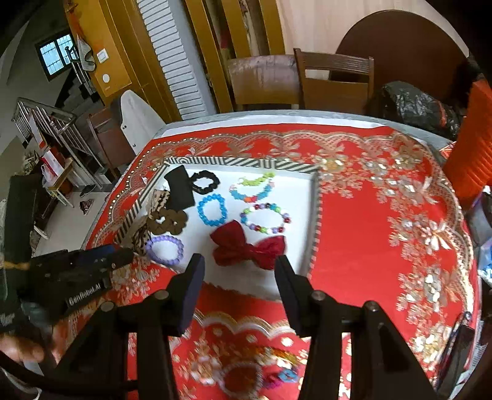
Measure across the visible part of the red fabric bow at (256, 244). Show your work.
True span ≈ 10.2 cm
Endpoints: (214, 241), (285, 247)
Apparent span = √((285 - 214)² + (247 - 241)²) = 71 px
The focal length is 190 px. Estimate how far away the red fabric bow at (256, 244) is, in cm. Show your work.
Distance = focal length × true span / apparent span = 190 × 10.2 / 71 = 27.3 cm
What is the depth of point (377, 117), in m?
0.627
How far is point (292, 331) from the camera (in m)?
0.194
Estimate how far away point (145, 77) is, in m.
0.816
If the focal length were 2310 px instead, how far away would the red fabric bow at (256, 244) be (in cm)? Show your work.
Distance = focal length × true span / apparent span = 2310 × 10.2 / 71 = 331.9 cm
